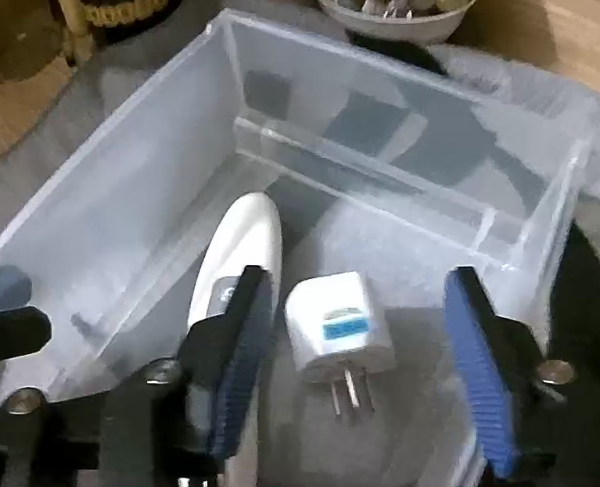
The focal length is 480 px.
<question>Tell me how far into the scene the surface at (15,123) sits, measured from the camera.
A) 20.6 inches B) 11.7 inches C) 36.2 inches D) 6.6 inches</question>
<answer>B</answer>
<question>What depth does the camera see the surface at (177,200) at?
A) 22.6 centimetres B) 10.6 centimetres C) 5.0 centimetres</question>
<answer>A</answer>
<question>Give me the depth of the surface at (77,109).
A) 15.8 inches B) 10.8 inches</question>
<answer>B</answer>
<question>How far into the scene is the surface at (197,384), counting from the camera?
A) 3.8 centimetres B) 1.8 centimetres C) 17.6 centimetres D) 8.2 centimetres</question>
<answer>D</answer>
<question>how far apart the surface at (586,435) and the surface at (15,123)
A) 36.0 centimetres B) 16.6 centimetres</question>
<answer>A</answer>
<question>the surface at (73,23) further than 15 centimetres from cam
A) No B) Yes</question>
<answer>B</answer>
